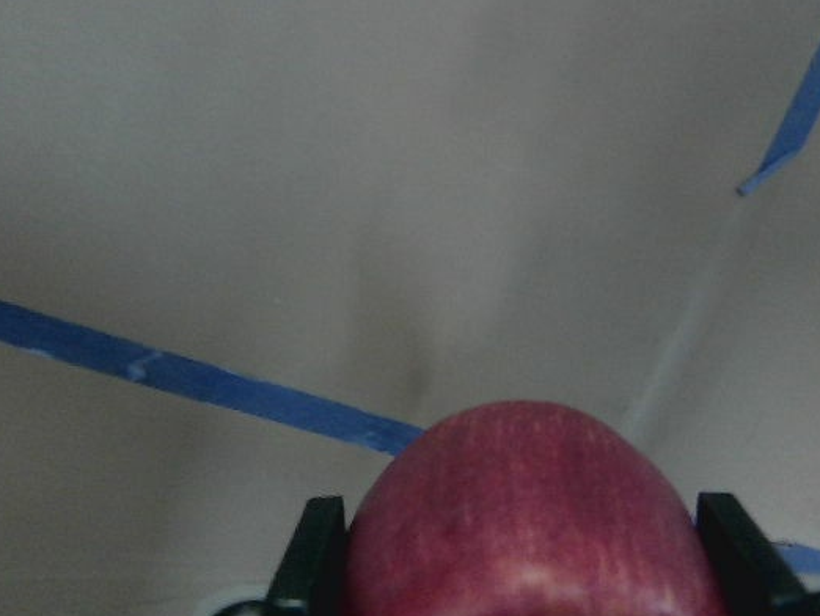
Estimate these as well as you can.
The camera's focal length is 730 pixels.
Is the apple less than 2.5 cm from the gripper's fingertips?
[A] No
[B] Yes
A
